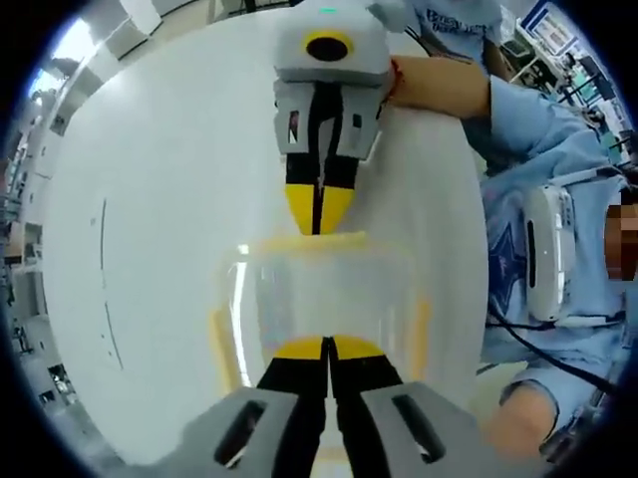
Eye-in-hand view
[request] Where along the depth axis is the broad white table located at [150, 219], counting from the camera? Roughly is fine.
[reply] 0.20 m
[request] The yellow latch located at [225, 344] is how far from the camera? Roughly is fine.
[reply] 0.19 m
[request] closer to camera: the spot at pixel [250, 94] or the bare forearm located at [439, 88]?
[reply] the bare forearm located at [439, 88]
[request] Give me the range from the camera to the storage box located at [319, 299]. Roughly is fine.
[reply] 0.20 m
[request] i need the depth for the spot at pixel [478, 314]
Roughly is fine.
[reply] 0.20 m
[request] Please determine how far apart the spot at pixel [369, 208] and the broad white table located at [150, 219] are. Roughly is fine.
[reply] 0.27 m
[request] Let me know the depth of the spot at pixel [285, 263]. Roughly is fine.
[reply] 0.20 m
